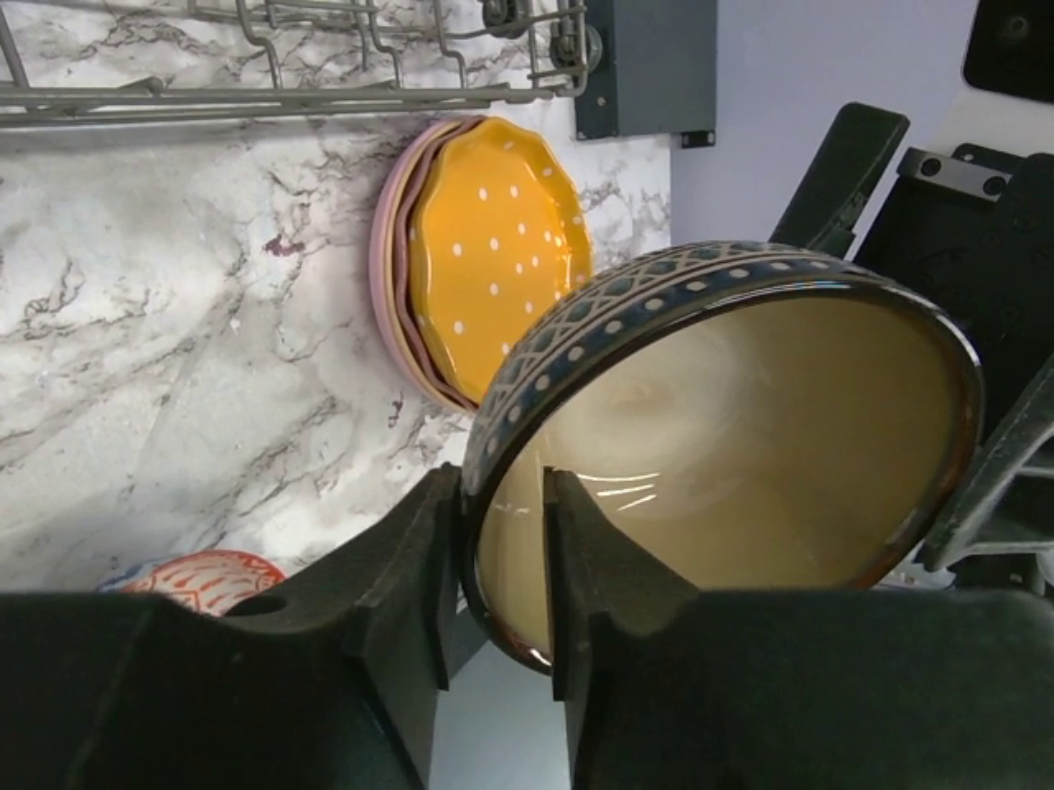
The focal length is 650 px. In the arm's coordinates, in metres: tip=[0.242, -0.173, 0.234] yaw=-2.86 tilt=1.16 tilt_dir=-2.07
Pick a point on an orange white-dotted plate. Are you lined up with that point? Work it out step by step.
Orange white-dotted plate: pixel (499, 239)
Spot straight below the gripper: (58, 403)
Gap right in the picture ~ 0.247 m
Gap up in the picture ~ 0.081 m
Picture right, in the arm's axes = (cos(yaw), sin(yaw)) = (cos(-2.86), sin(-2.86)) = (-0.961, -0.278)
Picture up, in the arm's axes = (-sin(yaw), cos(yaw)) = (0.278, -0.961)
Move = gap right * picture right + gap up * picture up = 0.247 * (-0.961, -0.278) + 0.081 * (0.278, -0.961) = (-0.215, -0.147) m
Goal = tip + move = (0.242, -0.173) + (-0.215, -0.147) = (0.027, -0.320) m
Length of the move = sqrt((-0.215)**2 + (-0.147)**2) = 0.260 m
Lined up (within 0.02 m)? 0.260 >= 0.02, so no
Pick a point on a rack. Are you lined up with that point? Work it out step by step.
Rack: pixel (389, 56)
Spot straight below the gripper: (58, 403)
Gap right in the picture ~ 0.193 m
Gap up in the picture ~ 0.187 m
Picture right, in the arm's axes = (cos(yaw), sin(yaw)) = (cos(-2.86), sin(-2.86)) = (-0.961, -0.278)
Picture up, in the arm's axes = (-sin(yaw), cos(yaw)) = (0.278, -0.961)
Move = gap right * picture right + gap up * picture up = 0.193 * (-0.961, -0.278) + 0.187 * (0.278, -0.961) = (-0.133, -0.233) m
Goal = tip + move = (0.242, -0.173) + (-0.133, -0.233) = (0.109, -0.406) m
Length of the move = sqrt((-0.133)**2 + (-0.233)**2) = 0.268 m
Lined up (within 0.02 m)? 0.268 >= 0.02, so no
